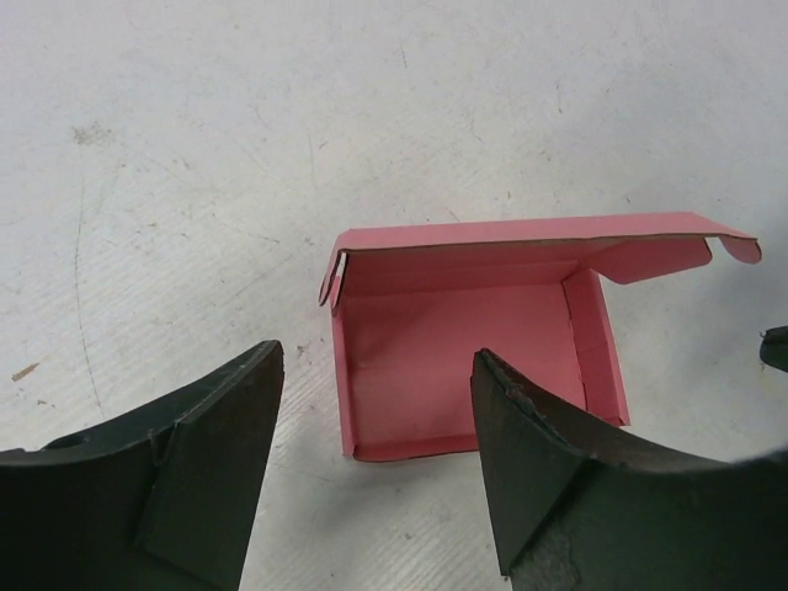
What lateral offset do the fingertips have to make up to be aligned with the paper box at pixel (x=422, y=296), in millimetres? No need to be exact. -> It's 20 mm right.
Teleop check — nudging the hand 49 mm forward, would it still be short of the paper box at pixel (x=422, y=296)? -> yes
